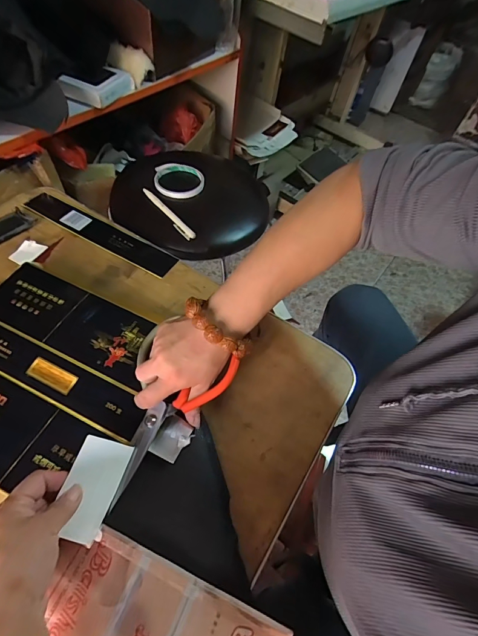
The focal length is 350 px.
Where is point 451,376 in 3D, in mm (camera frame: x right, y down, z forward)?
(146, 41, 238)

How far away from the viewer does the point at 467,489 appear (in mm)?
200

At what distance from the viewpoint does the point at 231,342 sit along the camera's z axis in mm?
332

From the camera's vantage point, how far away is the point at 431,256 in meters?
0.305

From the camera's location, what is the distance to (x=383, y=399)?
0.273 m

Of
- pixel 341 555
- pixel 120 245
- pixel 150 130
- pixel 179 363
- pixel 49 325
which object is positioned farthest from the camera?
pixel 150 130

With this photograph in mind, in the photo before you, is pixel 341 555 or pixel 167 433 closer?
pixel 341 555

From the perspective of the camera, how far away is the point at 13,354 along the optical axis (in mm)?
401

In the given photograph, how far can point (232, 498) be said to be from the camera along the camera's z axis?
13.68 inches

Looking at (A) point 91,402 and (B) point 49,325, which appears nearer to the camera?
(A) point 91,402

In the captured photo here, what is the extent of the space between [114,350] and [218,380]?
5.29 inches

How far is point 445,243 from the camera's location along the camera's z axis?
285 millimetres

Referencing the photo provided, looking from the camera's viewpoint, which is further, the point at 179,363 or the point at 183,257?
the point at 183,257

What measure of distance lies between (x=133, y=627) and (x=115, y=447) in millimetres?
141

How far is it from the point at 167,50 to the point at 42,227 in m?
0.454

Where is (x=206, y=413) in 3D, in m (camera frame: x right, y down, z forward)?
(-0.037, 0.108, 0.391)

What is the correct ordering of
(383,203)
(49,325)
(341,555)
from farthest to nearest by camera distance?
(49,325) → (383,203) → (341,555)

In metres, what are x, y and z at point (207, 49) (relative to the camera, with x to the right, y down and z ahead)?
(-0.070, -0.588, 0.759)

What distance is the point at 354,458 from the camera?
270 mm

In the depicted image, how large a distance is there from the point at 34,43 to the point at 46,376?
0.460 meters

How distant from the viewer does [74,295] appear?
0.442m

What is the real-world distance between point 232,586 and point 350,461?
0.503ft

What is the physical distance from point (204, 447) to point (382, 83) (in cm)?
202.1
